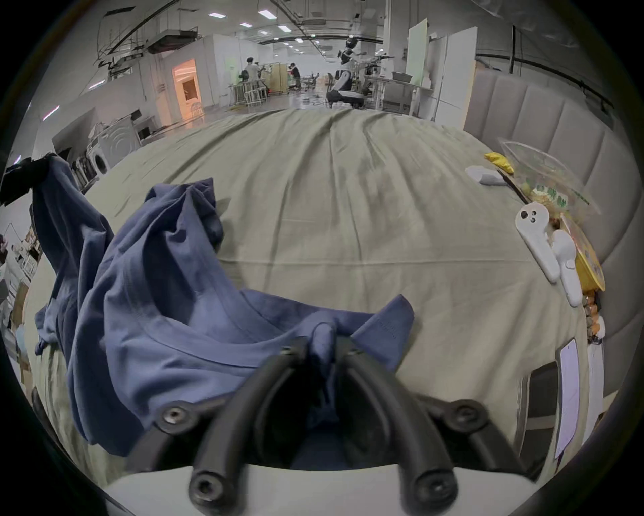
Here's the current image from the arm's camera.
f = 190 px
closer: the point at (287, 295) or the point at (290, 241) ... point at (287, 295)
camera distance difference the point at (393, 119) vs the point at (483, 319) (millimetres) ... 393
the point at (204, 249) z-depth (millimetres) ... 144
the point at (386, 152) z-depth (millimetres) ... 303
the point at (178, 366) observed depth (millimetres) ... 100
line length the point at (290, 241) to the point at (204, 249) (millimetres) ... 77
